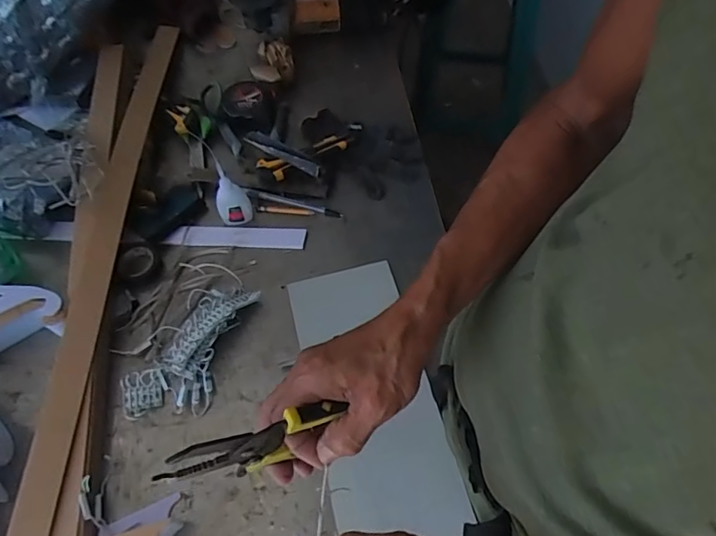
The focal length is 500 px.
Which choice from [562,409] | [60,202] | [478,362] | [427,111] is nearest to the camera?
[562,409]

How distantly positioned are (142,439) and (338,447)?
349mm

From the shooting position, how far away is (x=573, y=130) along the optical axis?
1.264ft

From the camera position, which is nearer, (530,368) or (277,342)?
(530,368)

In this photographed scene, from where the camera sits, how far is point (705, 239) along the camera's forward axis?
8.04 inches

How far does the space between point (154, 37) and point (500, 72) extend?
4.500 ft

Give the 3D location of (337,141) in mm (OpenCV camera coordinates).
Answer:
(-31, -192, 758)

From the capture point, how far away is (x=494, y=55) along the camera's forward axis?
185.8 cm

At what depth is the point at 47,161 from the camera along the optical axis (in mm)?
725

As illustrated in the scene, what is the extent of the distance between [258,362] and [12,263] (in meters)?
0.369

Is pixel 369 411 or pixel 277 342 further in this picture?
pixel 277 342

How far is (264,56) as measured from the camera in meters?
0.876

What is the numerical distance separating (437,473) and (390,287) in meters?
0.237

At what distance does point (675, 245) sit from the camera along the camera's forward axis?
219mm

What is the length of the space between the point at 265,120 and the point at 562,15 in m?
1.164

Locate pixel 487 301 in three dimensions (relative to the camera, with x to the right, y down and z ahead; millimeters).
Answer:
(99, 26, 383)

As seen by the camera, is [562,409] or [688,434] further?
[562,409]

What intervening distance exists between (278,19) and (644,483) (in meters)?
0.869

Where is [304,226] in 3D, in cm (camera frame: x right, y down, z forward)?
(-7.6, -5.8, 71.2)

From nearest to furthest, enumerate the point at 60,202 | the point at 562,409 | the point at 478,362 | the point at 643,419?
the point at 643,419 < the point at 562,409 < the point at 478,362 < the point at 60,202

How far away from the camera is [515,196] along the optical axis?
1.235 feet

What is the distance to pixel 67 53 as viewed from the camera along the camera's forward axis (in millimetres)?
852

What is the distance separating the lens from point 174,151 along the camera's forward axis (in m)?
0.786
